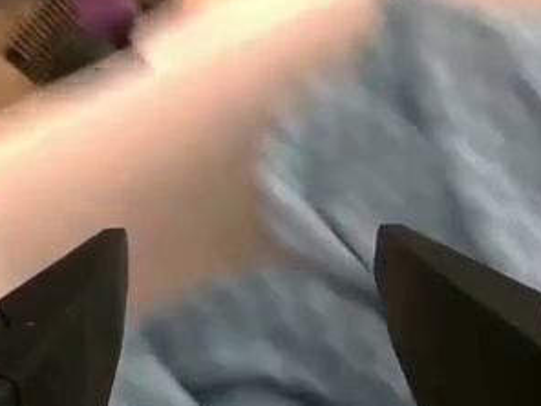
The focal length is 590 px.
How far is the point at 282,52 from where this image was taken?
0.926ft

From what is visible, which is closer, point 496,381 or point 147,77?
point 496,381

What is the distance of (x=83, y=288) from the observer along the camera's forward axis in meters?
0.081

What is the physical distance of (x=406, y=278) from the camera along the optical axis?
0.308 ft

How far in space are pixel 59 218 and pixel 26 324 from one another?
0.682 ft

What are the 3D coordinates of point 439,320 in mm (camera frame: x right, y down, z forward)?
(23, 16, 85)

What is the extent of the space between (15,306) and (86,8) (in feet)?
1.618

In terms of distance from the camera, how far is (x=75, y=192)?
26.2 centimetres

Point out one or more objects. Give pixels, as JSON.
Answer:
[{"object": "cloths", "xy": [452, 147]}]

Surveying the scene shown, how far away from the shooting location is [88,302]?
8.2 cm

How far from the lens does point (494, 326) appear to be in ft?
0.237

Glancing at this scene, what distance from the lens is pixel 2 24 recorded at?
0.561 metres

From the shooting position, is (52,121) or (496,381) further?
(52,121)

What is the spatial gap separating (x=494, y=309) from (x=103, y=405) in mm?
57

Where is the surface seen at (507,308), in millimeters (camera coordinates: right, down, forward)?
(28, 12, 75)

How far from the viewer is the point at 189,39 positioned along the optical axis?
0.257 meters
